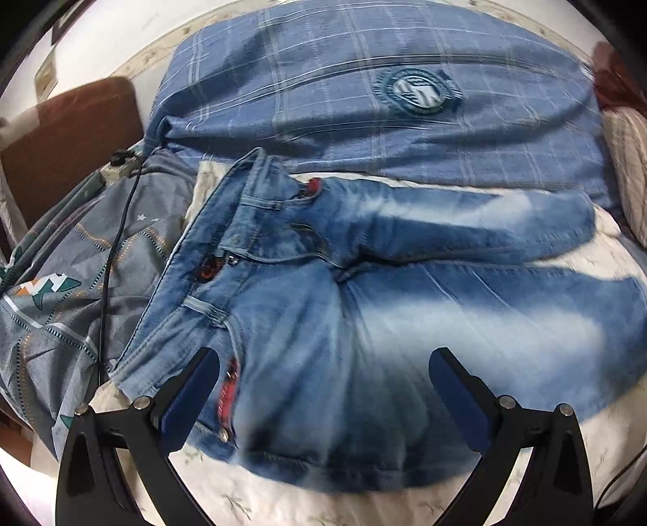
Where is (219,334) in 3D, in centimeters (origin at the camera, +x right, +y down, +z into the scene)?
(-8.2, 4.5, 18.3)

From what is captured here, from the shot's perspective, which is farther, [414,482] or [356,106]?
[356,106]

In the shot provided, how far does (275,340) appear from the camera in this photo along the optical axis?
0.547 ft

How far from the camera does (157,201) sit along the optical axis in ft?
1.08

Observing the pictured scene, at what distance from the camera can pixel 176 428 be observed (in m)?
0.06

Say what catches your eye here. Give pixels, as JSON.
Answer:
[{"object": "black cable", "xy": [114, 246]}, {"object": "grey patterned blanket", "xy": [73, 283]}]

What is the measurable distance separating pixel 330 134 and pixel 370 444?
15.81 inches

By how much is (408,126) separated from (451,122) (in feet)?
0.26

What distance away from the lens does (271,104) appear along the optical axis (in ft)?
1.15

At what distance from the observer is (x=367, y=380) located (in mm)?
157

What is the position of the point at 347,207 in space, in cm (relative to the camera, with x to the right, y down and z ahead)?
(2.8, -8.0, 27.3)

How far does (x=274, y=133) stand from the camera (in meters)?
0.34

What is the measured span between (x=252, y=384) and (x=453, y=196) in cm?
35.2

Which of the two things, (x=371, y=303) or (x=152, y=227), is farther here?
(x=152, y=227)

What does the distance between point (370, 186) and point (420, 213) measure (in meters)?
0.08

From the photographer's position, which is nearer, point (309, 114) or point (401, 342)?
point (401, 342)

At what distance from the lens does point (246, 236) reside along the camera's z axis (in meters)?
0.28

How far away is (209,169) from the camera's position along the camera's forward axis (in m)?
0.30
